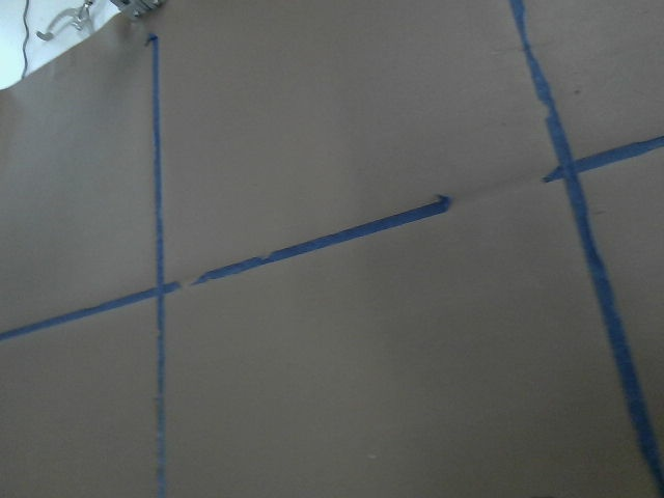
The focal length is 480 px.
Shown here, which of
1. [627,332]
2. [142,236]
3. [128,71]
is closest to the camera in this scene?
[627,332]

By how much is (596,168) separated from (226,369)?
345 millimetres

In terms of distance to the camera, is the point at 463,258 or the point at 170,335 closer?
the point at 463,258

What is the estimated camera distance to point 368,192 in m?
0.417

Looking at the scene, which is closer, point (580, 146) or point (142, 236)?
point (580, 146)

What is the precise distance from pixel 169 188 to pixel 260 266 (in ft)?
0.528

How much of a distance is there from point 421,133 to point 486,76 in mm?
68

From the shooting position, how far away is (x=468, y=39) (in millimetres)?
408

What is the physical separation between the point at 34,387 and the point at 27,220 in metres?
0.223

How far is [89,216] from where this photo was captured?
1.905 feet

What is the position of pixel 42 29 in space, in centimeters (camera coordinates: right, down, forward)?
(-56.5, -42.3, 92.5)

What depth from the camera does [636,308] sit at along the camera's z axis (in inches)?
12.18

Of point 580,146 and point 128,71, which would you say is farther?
point 128,71

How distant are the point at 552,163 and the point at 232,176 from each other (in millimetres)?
299

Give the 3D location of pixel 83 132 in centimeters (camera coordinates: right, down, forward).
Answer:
(-32.6, -15.0, 62.6)

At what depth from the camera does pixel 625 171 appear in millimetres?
330

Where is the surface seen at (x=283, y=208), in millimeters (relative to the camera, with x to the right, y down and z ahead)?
(-47, -37, 454)

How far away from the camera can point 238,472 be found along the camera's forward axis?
1.344 feet

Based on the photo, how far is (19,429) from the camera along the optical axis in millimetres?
548

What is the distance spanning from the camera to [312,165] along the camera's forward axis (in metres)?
0.450

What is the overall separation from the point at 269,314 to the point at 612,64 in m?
0.337

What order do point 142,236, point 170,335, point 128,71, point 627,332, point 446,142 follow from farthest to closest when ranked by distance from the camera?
point 128,71
point 142,236
point 170,335
point 446,142
point 627,332

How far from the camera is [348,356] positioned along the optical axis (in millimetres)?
390
